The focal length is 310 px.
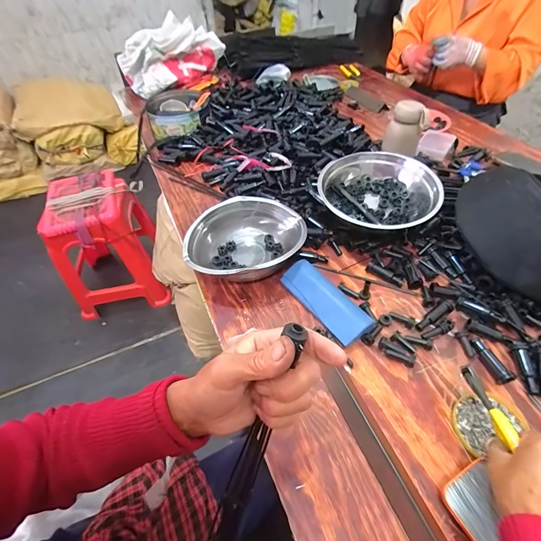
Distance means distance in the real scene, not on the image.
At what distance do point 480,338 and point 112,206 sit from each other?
1234 mm

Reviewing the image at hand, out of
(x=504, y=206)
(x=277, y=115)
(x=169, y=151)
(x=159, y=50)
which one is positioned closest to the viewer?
(x=504, y=206)

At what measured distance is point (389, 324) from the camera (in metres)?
0.486

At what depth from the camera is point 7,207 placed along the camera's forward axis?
1.959 m

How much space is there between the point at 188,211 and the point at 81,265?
1249 millimetres

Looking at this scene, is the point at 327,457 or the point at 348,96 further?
the point at 348,96

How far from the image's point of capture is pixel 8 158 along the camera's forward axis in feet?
6.196

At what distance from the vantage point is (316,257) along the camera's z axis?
57.7 centimetres

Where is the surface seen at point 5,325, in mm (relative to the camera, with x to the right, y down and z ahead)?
(-1295, 268, 1508)

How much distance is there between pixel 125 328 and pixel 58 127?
142.5 cm

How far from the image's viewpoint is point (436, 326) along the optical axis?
1.547 feet

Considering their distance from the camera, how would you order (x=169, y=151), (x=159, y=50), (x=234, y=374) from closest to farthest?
1. (x=234, y=374)
2. (x=169, y=151)
3. (x=159, y=50)

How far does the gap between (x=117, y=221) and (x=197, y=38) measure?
28.38 inches

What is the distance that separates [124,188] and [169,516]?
116.3cm

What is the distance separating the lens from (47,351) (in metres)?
1.338

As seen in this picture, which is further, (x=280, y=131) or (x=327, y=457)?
(x=280, y=131)

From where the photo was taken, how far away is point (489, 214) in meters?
0.492

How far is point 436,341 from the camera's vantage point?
0.464 metres

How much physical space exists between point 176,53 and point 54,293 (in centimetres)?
124.0

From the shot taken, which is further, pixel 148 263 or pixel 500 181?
pixel 148 263

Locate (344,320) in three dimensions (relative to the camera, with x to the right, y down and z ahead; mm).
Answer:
(112, 75, 468)

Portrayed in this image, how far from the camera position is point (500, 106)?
1213 millimetres

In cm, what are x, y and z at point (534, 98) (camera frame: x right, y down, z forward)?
(125.6, -81.6, 146.9)
